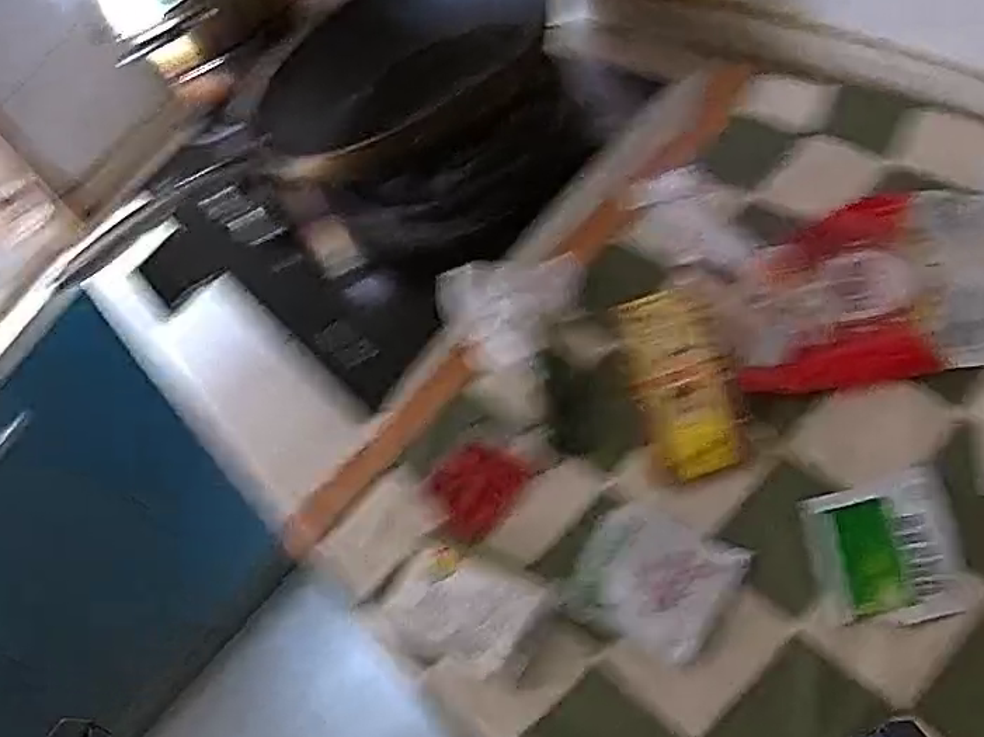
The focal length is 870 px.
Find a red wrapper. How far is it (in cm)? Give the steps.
Pixel: (482, 485)
Opposite edges: (443, 534), (502, 443)
Size in the image = √((502 − 443)² + (534 − 443)²) = 108 px
True size ≈ 6.7 cm
Distance = focal length × true size / size in the image = 870 × 6.7 / 108 = 54.0 cm
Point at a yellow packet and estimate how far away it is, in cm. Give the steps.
Pixel: (685, 383)
Opposite edges: (633, 399), (730, 369)
Size in the image = √((730 − 633)² + (399 − 369)²) = 102 px
True size ≈ 5.9 cm
Distance = focal length × true size / size in the image = 870 × 5.9 / 102 = 50.3 cm
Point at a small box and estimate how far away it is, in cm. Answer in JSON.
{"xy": [468, 611], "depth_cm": 47.1}
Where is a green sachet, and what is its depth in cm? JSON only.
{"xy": [885, 545], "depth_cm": 39.6}
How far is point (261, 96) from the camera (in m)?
0.699
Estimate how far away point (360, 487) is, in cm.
58.2
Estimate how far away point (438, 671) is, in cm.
47.8
